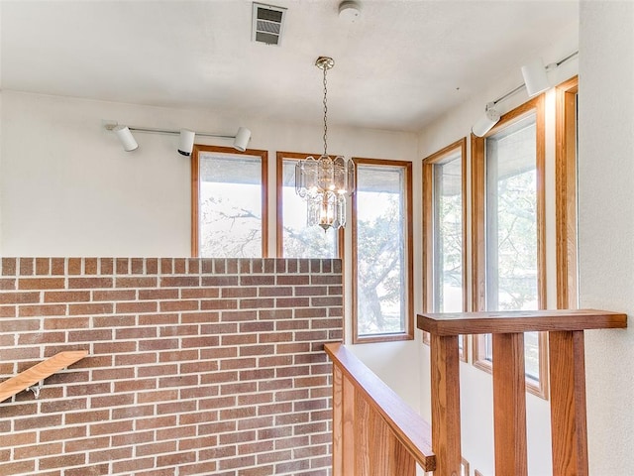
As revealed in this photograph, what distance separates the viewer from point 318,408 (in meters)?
2.04

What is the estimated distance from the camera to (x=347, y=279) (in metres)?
3.59

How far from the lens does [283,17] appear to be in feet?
6.39

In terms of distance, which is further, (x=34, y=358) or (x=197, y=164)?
(x=197, y=164)

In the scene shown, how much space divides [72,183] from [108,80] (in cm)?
94

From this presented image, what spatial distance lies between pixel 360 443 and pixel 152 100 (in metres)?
3.04

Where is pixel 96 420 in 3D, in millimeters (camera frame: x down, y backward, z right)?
(923, -1772, -1113)

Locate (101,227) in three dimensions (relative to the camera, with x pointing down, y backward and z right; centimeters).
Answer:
(-9, -305, -187)

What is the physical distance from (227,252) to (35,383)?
185 centimetres

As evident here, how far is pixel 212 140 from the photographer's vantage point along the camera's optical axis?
3299 millimetres

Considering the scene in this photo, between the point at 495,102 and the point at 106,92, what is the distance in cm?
307

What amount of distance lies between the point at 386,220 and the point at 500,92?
158 cm

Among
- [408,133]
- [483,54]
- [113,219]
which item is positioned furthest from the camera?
[408,133]

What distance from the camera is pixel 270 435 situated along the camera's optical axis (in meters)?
1.96

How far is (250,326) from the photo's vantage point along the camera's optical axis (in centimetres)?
196

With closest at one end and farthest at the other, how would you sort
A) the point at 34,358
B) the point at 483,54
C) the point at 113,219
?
the point at 34,358 → the point at 483,54 → the point at 113,219

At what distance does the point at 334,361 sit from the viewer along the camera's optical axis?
1.80 metres

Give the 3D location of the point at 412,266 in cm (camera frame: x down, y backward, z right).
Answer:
(30, -375, 102)

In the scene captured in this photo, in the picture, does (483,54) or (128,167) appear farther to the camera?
(128,167)

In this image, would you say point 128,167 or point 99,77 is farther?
point 128,167

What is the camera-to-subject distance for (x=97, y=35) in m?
2.12

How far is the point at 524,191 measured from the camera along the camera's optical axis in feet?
8.20

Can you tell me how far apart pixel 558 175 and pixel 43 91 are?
3.86 metres
